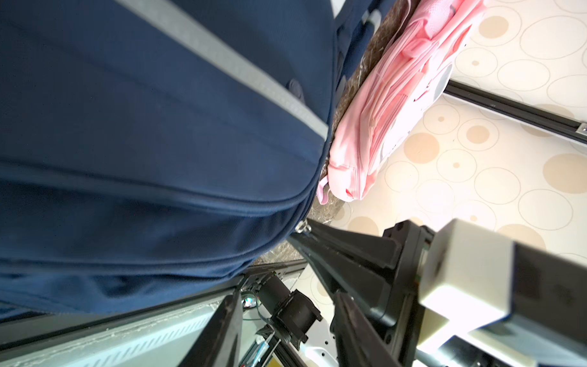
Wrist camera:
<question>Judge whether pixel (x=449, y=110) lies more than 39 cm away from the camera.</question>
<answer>yep</answer>
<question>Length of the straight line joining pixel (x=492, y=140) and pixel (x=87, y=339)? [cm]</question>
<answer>98.5 cm</answer>
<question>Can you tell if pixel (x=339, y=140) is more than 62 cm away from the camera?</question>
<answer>nope</answer>
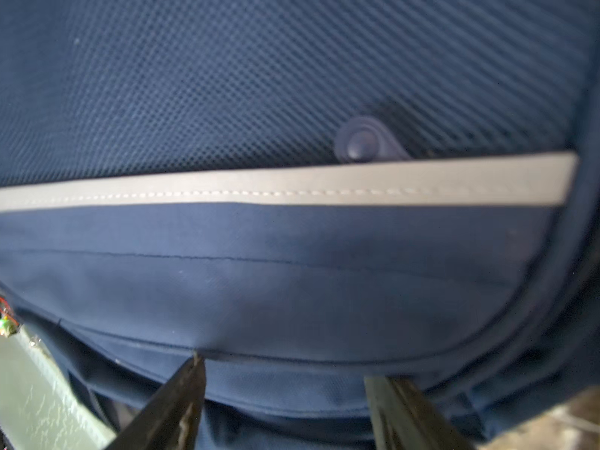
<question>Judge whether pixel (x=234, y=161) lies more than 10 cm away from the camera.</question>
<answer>nope</answer>
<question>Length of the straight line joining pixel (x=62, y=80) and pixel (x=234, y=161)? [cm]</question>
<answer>5.2 cm</answer>
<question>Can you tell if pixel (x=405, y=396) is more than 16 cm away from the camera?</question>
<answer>nope</answer>
